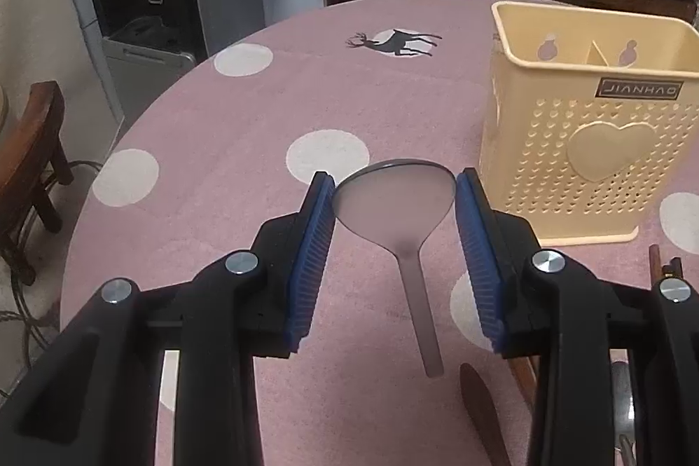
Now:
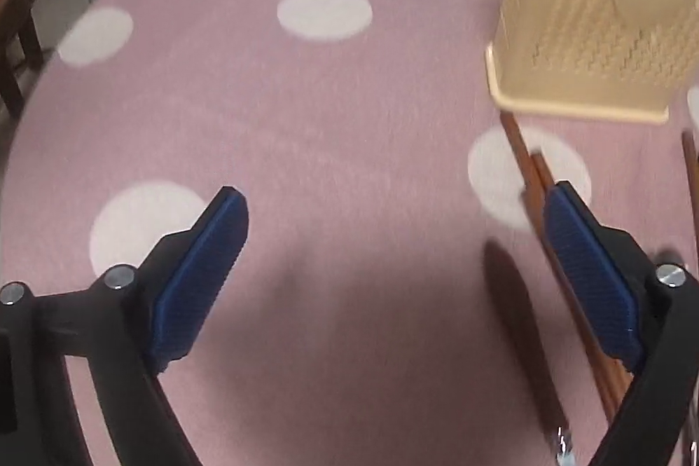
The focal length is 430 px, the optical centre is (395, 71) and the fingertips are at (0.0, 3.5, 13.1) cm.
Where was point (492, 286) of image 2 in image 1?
[465, 398]
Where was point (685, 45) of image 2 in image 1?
[647, 178]
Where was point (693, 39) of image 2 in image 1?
[654, 173]
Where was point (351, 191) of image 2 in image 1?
[354, 327]
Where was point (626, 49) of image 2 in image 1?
[588, 193]
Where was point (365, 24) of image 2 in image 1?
[363, 168]
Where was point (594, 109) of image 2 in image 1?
[564, 239]
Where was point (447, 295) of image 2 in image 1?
[429, 406]
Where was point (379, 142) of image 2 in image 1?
[377, 284]
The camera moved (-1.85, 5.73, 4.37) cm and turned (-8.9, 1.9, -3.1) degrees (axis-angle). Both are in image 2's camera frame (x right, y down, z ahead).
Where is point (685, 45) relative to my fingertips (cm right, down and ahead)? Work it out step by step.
Same point in image 1: (647, 178)
Lens distortion: too large to triangulate
Depth by eye ≈ 21.0 cm
Right of the camera ≈ 17.0 cm
Down from the camera ≈ -1.6 cm
From the fingertips = (right, down, depth) − fingertips = (17.0, -1.6, 21.0) − (0.0, 3.5, 13.1) = (17.0, -5.1, 7.9) cm
Is that point where the fingertips would close? no
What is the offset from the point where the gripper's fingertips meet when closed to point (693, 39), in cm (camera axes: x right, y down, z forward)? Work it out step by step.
Same point in image 1: (654, 173)
Lens distortion: too large to triangulate
Depth by eye ≈ 20.6 cm
Right of the camera ≈ 17.3 cm
Down from the camera ≈ -1.9 cm
From the fingertips = (right, down, depth) − fingertips = (17.3, -1.9, 20.6) − (0.0, 3.5, 13.1) = (17.3, -5.4, 7.5) cm
Is that point where the fingertips would close? no
